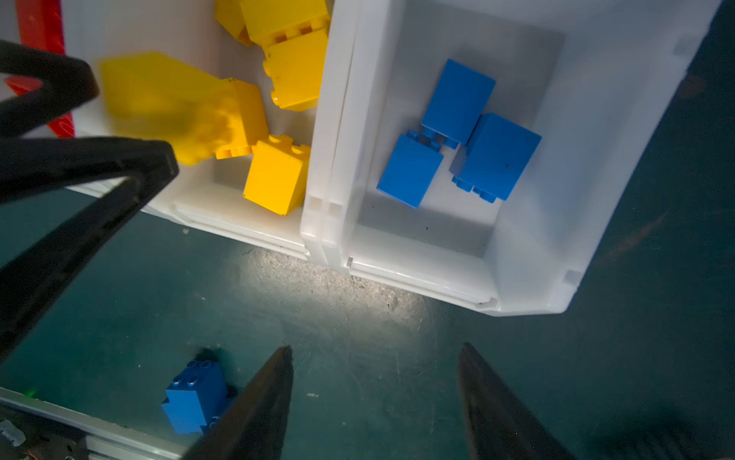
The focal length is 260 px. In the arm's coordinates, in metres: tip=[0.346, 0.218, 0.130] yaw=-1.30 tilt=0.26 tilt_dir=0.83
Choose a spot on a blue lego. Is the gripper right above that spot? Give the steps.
Blue lego: at (194, 393)
Where the gripper would land: (381, 268)
Offset right in the image ≈ -0.170 m
Offset up in the image ≈ -0.132 m
Image right, in the arm's axes = (cos(yaw), sin(yaw)) = (cos(-1.30), sin(-1.30)) = (0.267, -0.964)
Image up, in the arm's axes = (-sin(yaw), cos(yaw)) = (0.964, 0.267)
Move = offset right · image right + offset up · image up = -0.170 · (0.267, -0.964) + (-0.132) · (0.964, 0.267) = (-0.173, 0.129) m
Goal = tip + move = (0.346, 0.218) + (-0.173, 0.129) = (0.173, 0.347) m
Length of the move = √((-0.173)² + 0.129²) = 0.216 m
Lined up (within 0.02 m)? 0.216 ≥ 0.02, so no
